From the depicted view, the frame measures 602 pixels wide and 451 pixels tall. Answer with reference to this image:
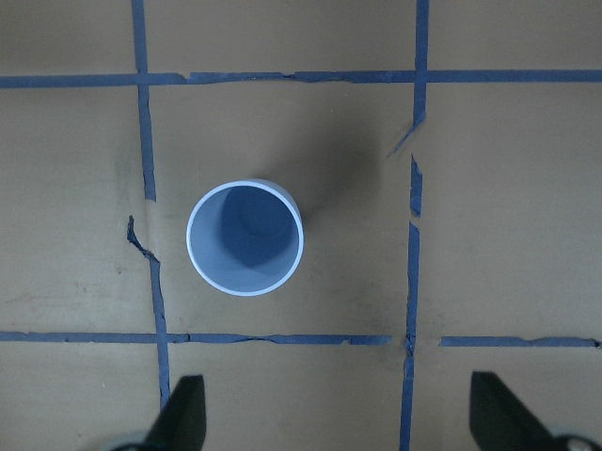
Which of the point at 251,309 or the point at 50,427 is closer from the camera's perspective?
the point at 251,309

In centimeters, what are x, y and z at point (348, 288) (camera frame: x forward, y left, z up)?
(40.2, -3.9, -6.2)

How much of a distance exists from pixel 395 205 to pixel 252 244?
0.131 m

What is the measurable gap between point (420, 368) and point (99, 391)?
31.7 centimetres

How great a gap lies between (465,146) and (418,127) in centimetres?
4.4

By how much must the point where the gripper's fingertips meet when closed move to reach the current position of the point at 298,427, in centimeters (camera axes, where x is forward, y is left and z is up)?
(27.2, 1.9, -14.5)

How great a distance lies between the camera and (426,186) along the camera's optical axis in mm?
381

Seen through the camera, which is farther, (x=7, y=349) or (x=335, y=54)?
(x=7, y=349)

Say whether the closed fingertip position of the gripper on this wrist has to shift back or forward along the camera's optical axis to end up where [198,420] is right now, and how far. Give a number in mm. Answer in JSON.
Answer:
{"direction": "back", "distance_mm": 23}

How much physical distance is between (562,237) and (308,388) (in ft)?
0.895

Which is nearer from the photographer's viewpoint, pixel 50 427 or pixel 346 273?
pixel 346 273

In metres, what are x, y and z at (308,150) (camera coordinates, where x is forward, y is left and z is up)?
(0.378, -0.002, 0.062)

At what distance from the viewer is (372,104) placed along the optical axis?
0.369 meters

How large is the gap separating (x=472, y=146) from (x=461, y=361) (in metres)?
0.201

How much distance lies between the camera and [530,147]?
0.372 meters

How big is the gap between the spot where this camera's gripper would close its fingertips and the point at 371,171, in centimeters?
24.8

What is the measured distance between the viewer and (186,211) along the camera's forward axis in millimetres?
393

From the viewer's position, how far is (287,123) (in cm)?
37.4

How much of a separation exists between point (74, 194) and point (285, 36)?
0.767ft

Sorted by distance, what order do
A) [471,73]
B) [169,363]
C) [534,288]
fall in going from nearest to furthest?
[471,73]
[534,288]
[169,363]

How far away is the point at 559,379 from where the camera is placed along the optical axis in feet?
1.353

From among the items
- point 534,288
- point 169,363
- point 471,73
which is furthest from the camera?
point 169,363

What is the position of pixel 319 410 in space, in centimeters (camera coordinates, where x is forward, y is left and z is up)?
(42.7, -1.2, -18.5)

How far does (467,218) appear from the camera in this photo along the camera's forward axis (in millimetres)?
385

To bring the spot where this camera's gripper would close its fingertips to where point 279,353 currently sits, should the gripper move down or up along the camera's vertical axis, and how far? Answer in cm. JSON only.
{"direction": "down", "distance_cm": 6.6}

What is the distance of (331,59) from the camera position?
0.362m

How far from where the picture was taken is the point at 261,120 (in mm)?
374
